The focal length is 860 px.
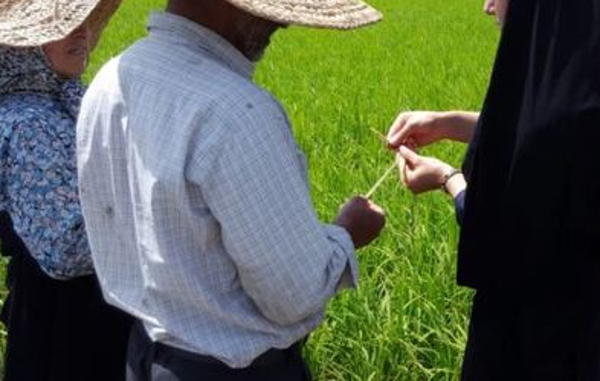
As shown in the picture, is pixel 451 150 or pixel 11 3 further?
pixel 451 150

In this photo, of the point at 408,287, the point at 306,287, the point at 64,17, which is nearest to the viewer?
the point at 306,287

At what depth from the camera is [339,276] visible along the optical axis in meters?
1.42

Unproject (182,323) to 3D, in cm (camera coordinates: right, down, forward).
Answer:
(-20, 22, 146)

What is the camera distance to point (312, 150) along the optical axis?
4.62 meters

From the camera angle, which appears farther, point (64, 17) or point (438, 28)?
point (438, 28)

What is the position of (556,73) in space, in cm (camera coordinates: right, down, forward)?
(43, -20, 143)

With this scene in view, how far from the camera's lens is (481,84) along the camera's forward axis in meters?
6.84

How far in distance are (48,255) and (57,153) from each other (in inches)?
8.3

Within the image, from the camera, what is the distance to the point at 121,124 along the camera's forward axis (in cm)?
142

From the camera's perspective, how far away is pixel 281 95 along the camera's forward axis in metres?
6.47

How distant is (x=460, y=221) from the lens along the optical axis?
164 cm

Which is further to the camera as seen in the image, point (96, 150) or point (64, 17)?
point (64, 17)

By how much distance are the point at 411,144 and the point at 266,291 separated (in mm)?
802

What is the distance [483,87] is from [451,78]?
0.58 meters

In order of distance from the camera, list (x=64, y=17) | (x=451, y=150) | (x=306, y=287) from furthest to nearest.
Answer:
(x=451, y=150) → (x=64, y=17) → (x=306, y=287)

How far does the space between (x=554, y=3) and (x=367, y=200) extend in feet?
1.62

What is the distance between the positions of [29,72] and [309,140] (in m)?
2.98

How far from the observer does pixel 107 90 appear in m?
1.44

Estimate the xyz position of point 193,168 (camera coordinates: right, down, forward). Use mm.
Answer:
(-159, -33, 1299)

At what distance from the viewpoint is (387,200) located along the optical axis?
3623 mm

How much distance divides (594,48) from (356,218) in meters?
0.52

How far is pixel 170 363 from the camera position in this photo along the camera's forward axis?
1.50m
